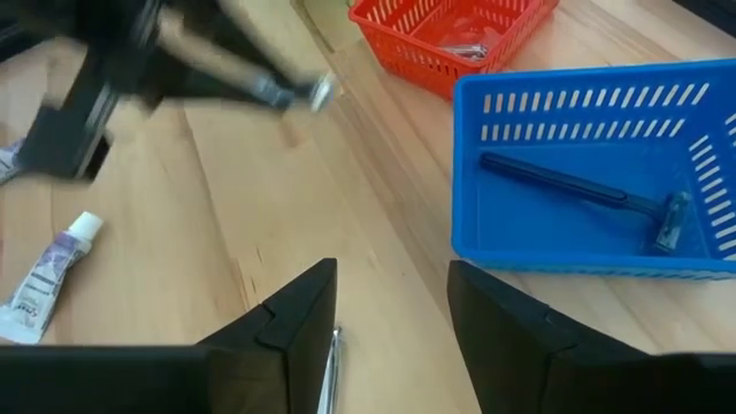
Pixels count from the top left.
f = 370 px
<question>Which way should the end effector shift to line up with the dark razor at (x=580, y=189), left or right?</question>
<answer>right</answer>
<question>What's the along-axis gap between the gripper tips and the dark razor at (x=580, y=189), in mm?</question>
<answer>115</answer>
